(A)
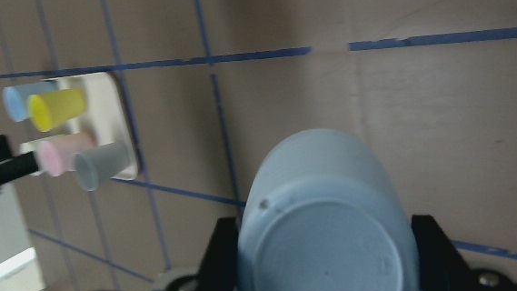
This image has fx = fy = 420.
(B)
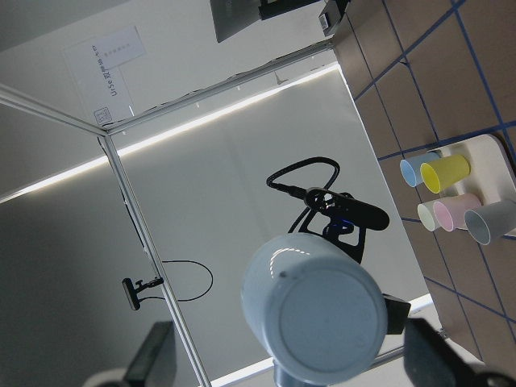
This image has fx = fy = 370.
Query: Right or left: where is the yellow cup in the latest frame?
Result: Right
